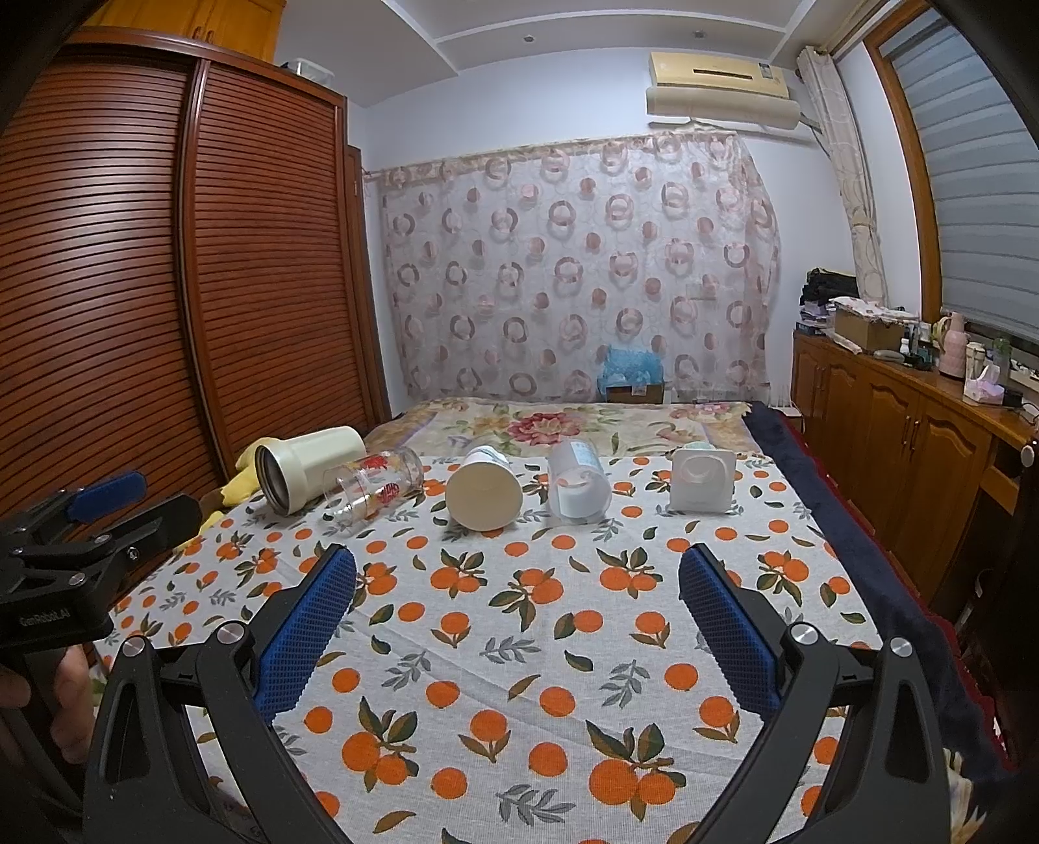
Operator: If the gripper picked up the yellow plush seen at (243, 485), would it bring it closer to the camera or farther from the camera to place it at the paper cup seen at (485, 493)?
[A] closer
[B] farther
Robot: A
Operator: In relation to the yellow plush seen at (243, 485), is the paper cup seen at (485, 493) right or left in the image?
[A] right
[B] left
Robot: A
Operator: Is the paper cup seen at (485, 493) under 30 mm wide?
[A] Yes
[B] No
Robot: B
